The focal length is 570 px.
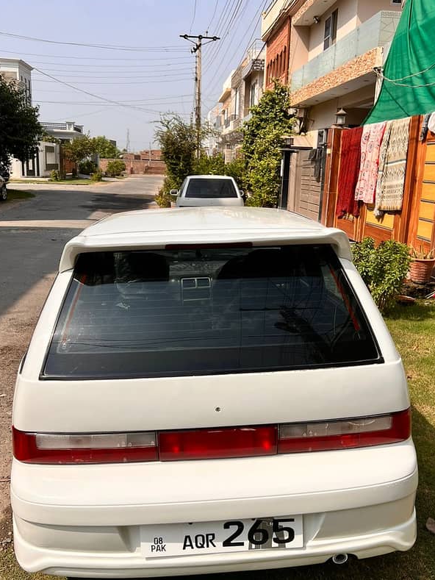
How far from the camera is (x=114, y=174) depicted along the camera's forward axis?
73560 mm

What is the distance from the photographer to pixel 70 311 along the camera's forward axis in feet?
7.87

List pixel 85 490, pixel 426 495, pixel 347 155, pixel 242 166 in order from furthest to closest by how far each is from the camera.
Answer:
pixel 242 166
pixel 347 155
pixel 426 495
pixel 85 490

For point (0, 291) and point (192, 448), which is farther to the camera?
point (0, 291)

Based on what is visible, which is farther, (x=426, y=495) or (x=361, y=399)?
(x=426, y=495)

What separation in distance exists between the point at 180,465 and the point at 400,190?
7.96m

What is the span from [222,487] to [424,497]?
1.60 metres

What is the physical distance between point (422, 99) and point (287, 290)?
27.5 feet

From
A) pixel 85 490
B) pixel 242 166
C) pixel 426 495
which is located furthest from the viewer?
pixel 242 166

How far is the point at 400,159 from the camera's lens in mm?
9208

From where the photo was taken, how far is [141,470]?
221 centimetres

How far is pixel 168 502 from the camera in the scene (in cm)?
214

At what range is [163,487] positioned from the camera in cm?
217

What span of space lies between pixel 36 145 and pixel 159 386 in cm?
2775

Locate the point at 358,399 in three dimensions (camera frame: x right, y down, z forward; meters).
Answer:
(0.56, 0.44, 2.27)

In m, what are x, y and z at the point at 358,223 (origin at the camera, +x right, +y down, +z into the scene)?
(2.83, -1.34, 11.53)

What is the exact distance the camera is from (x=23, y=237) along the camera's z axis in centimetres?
1443

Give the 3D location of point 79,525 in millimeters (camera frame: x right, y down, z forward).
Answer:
(-520, 889, 2164)

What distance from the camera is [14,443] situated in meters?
2.31

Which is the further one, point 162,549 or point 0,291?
point 0,291

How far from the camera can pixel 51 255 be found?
11881 mm

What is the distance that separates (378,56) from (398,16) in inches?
42.0

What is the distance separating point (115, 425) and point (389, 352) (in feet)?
3.75
